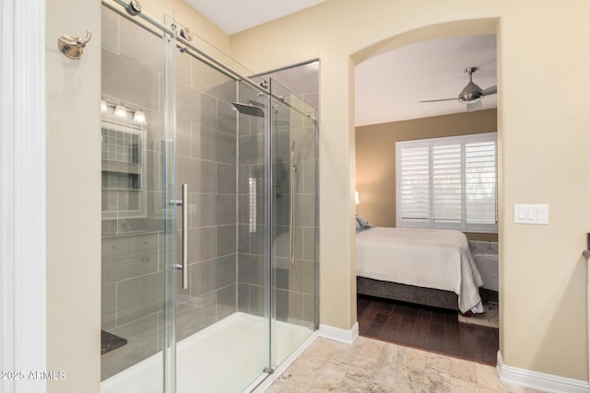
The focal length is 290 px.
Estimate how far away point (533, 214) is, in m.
1.799
